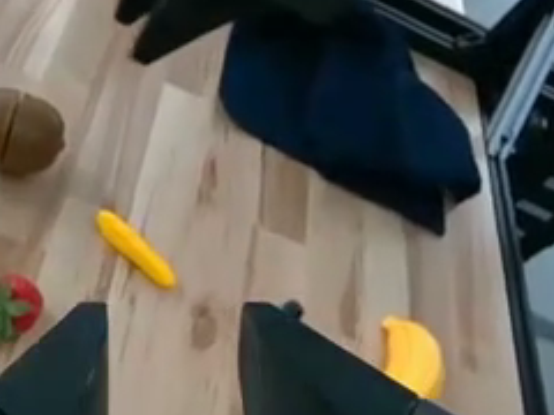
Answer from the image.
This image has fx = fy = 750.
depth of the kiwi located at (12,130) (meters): 0.432
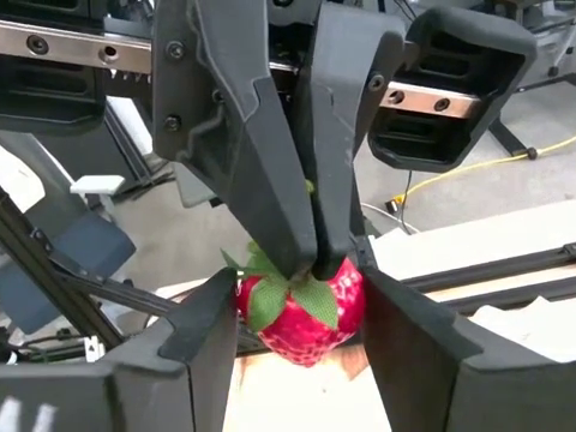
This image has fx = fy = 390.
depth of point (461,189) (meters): 2.084
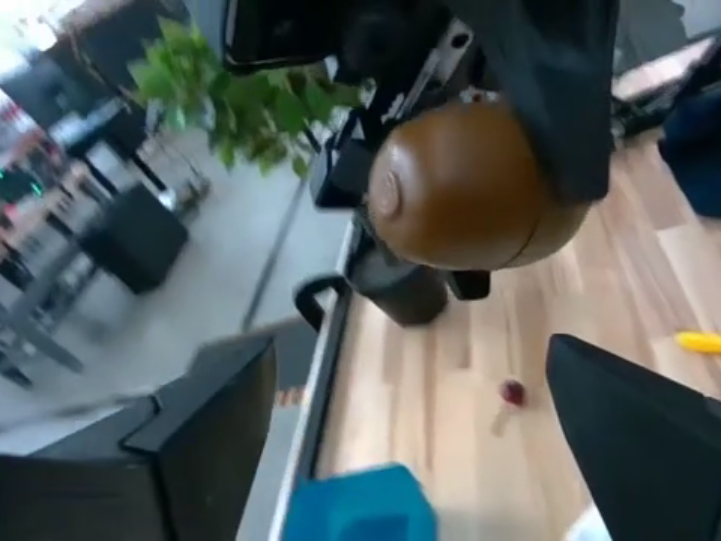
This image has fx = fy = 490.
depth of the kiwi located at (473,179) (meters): 0.118
